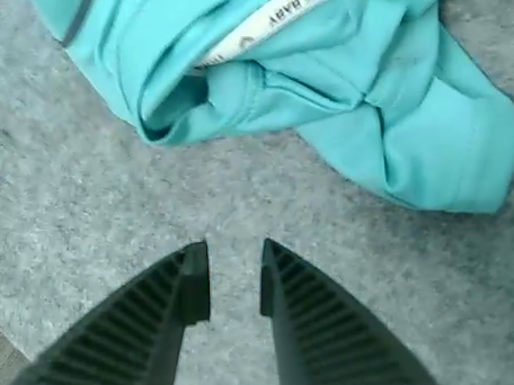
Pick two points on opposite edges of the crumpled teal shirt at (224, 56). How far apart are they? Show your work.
Actual span ~ 16.3 cm
Edge pixels: (70, 56), (469, 56)
Span in pixels = 469 - 70 = 399 px
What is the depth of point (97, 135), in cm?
24.2
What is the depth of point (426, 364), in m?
0.21
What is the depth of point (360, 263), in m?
0.21
